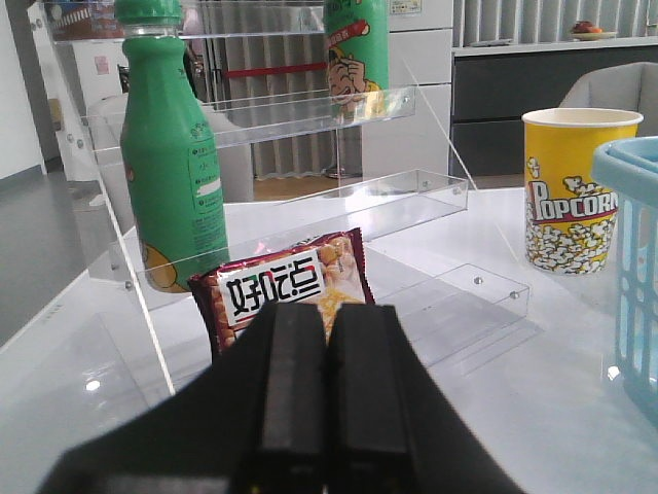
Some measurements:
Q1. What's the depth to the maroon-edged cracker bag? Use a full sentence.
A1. The image puts the maroon-edged cracker bag at a depth of 14.5 in.

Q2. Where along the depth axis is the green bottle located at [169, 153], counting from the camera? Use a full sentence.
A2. From the viewpoint of this photo, the green bottle located at [169, 153] is 13.5 in away.

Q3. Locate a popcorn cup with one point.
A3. [576, 190]

